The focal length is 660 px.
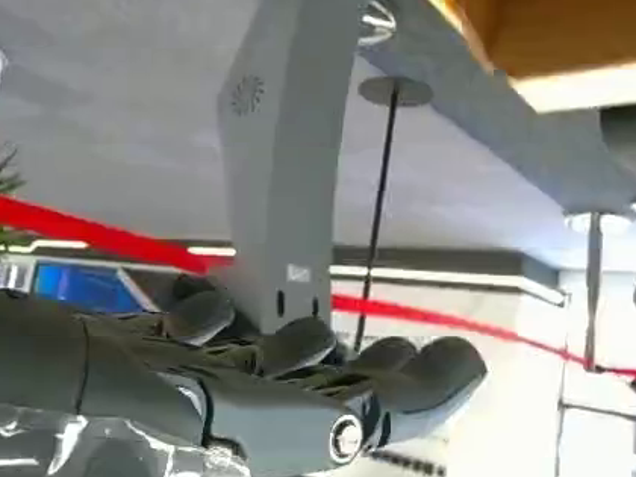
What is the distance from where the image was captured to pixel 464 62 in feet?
7.219

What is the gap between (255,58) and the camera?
4.405 feet

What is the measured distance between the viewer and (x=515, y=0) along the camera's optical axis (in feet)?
0.762

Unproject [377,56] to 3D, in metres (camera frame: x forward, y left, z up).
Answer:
(2.247, -0.206, 0.632)

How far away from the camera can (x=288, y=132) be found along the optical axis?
127.7 cm

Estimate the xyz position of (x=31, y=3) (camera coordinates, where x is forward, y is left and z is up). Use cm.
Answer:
(213.8, 97.9, 80.1)

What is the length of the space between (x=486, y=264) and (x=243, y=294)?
4.647 m

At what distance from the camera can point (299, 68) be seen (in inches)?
51.28

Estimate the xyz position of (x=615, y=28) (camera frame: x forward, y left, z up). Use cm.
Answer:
(20.8, -9.5, 6.7)

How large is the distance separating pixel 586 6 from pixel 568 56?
0.018 meters

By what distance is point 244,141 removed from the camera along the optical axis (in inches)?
51.26

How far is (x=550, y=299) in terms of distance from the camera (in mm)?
5641

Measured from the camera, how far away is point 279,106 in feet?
4.138

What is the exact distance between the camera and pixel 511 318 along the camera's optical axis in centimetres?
538.2
